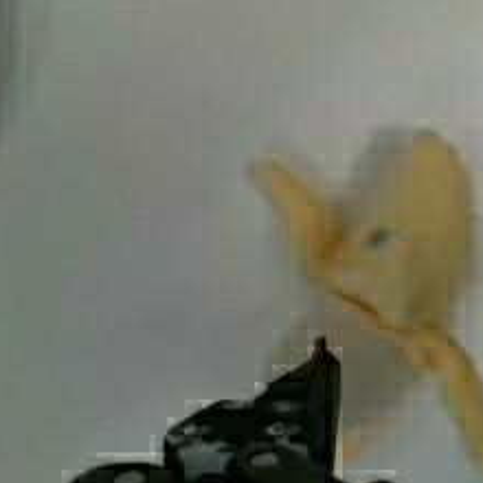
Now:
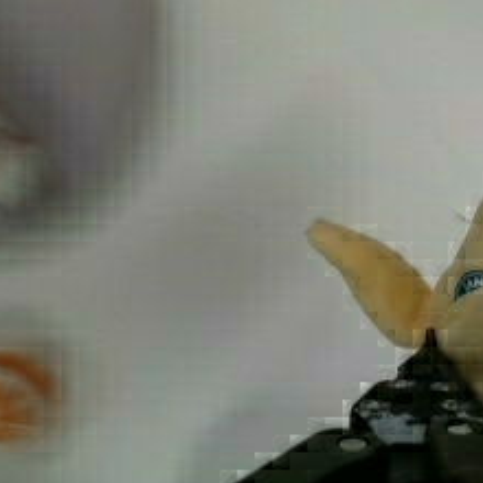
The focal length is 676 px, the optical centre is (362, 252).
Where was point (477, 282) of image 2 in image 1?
moved
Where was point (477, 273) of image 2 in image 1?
moved
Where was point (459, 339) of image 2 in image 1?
moved
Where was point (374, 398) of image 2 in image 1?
on the gripper
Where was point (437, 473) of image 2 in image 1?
on the gripper
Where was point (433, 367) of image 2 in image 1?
on the gripper
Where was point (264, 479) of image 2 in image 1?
on the gripper
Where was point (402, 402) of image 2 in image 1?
on the gripper
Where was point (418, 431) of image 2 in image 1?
on the gripper
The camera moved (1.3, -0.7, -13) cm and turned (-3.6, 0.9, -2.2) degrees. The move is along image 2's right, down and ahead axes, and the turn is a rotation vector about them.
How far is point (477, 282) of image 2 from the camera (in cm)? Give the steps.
Same point in image 1: it moved, so can't triangulate
Estimated depth ≈ 17.4 cm
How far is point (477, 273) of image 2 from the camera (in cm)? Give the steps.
Same point in image 1: it moved, so can't triangulate
Estimated depth ≈ 17.5 cm
